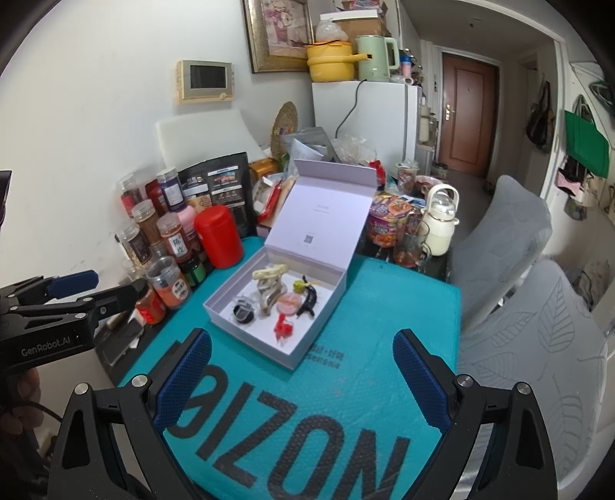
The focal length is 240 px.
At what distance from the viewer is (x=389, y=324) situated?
44.8 cm

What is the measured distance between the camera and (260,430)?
1.030ft

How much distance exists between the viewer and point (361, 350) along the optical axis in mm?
415

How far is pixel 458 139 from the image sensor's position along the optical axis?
108.38 inches

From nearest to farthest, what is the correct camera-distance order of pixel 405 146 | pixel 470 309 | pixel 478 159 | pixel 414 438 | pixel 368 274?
pixel 414 438 < pixel 368 274 < pixel 470 309 < pixel 405 146 < pixel 478 159

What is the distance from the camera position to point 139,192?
500mm

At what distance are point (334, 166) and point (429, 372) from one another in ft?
1.79

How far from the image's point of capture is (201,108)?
0.60 metres

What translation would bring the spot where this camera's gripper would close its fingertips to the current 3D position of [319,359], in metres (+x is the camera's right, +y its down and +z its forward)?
(0.030, 0.142, 0.283)

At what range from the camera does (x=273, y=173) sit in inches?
31.97

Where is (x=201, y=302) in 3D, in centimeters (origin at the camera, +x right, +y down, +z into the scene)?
(-25.0, 9.9, 54.2)

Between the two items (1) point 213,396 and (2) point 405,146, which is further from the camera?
(2) point 405,146

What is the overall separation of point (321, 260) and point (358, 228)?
11.0cm

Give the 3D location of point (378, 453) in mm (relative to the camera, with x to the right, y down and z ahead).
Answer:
(118, 298, 266)

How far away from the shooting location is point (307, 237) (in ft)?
1.81

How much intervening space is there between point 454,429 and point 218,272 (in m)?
0.63

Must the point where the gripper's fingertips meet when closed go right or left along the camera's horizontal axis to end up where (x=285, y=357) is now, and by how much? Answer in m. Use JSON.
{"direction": "left", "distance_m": 0.031}

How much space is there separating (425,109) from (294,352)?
1855 millimetres

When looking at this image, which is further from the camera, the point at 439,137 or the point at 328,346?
the point at 439,137

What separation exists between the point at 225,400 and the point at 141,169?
2.014 ft

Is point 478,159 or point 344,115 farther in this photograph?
point 478,159

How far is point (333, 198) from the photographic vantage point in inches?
22.28

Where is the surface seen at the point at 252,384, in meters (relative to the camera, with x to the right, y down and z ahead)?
(-0.090, 0.221, 0.381)

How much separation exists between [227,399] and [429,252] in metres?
0.53

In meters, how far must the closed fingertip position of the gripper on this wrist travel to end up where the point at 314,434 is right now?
0.30

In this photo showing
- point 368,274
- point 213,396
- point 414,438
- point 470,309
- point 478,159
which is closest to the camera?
point 414,438

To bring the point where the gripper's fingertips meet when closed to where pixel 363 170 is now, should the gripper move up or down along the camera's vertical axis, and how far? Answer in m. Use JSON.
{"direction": "up", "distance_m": 0.252}
